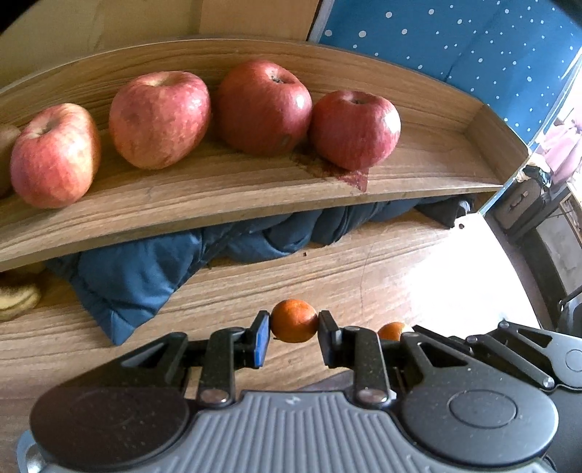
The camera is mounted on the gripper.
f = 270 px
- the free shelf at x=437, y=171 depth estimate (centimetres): 24.2
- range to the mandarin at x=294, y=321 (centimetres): 13.8
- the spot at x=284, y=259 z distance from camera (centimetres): 22.4
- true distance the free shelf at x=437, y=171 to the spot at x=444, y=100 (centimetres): 11.3
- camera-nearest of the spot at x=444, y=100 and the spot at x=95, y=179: spot at x=95, y=179
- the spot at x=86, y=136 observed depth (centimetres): 10.4
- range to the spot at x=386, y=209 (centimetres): 25.6
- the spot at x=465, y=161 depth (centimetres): 27.7
